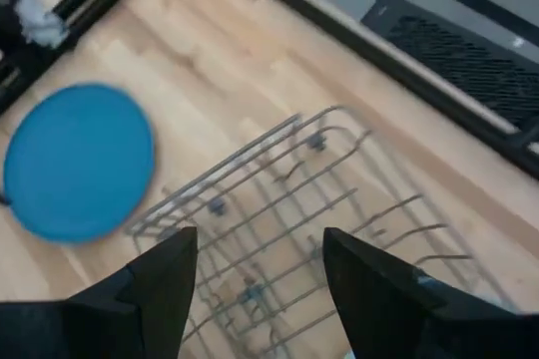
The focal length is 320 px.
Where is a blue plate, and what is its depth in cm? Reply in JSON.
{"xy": [81, 156], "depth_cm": 51.7}
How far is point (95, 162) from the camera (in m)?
0.511
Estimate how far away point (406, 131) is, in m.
0.448
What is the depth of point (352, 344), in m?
0.085
